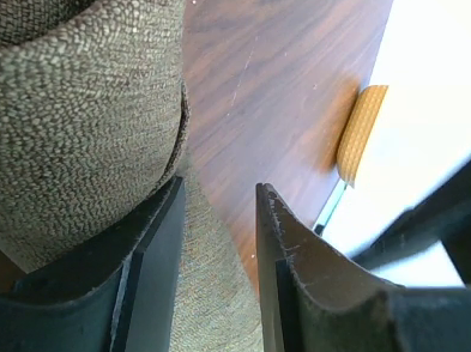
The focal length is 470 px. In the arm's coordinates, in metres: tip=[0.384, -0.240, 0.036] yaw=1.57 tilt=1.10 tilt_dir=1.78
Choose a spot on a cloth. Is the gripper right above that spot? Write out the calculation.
Cloth: at (18, 52)
Spot straight below the gripper: (178, 174)
Gap right in the image ≈ -0.051 m
Gap up in the image ≈ 0.075 m
Image right, in the arm's axes = (cos(yaw), sin(yaw)) = (cos(1.57), sin(1.57)) = (0.001, 1.000)
Image up, in the arm's axes = (-sin(yaw), cos(yaw)) = (-1.000, 0.001)
Move = gap right × image right + gap up × image up = -0.051 × (0.001, 1.000) + 0.075 × (-1.000, 0.001) = (-0.075, -0.051) m
New position = tip + move = (0.384, -0.240) + (-0.075, -0.051) = (0.309, -0.291) m
Distance to move = √((-0.075)² + (-0.051)²) = 0.091 m
Lined up (within 0.02 m)? 0.091 ≥ 0.02, so no
